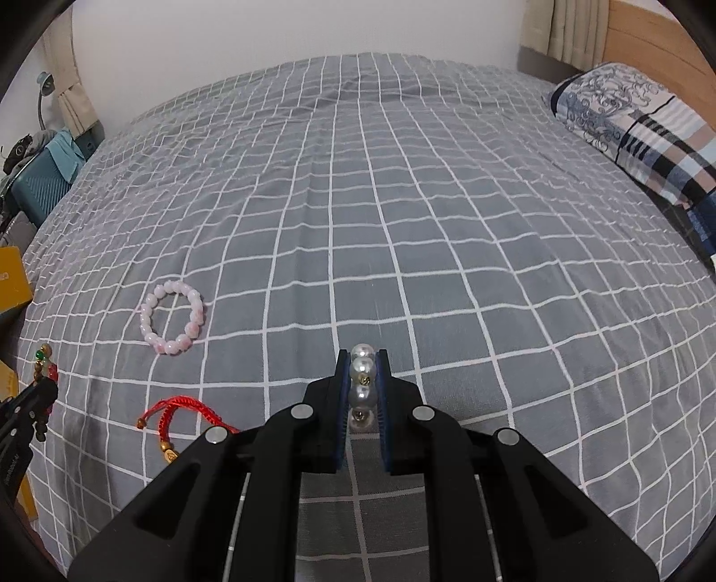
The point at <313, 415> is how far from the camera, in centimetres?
around 7.0 cm
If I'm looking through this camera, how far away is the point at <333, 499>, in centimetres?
around 11.7 cm
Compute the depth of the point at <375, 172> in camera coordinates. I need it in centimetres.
around 32.0 cm
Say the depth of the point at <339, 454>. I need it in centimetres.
around 6.1 cm
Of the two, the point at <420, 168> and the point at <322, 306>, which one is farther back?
the point at <420, 168>
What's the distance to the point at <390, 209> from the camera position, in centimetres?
around 26.5 cm
